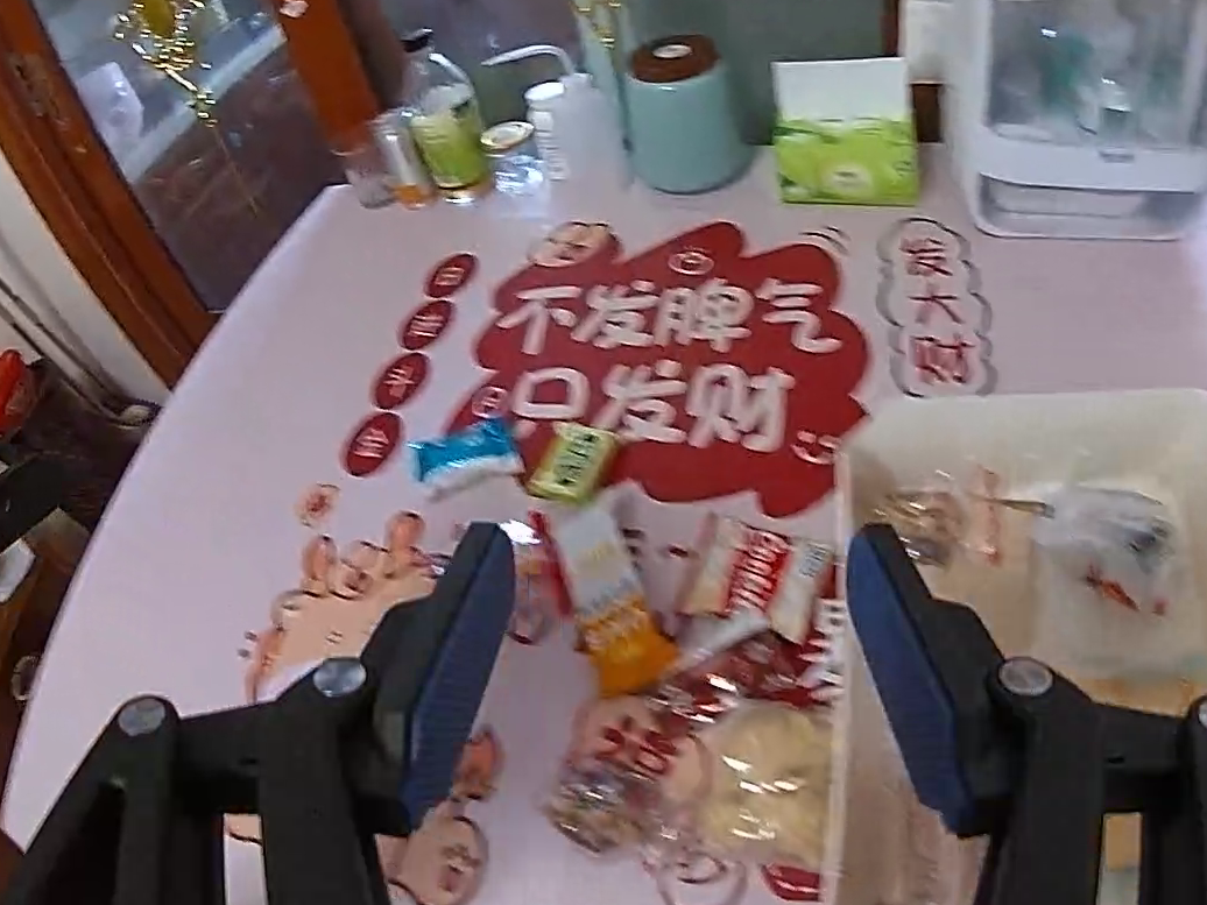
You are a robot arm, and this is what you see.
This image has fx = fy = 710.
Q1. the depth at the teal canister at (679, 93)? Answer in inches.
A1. Roughly 24.3 in

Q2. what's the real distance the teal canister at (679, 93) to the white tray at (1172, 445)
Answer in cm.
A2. Roughly 49.5 cm

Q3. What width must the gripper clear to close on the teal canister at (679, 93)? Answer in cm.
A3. Roughly 10.5 cm

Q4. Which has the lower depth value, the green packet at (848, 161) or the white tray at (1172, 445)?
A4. The white tray

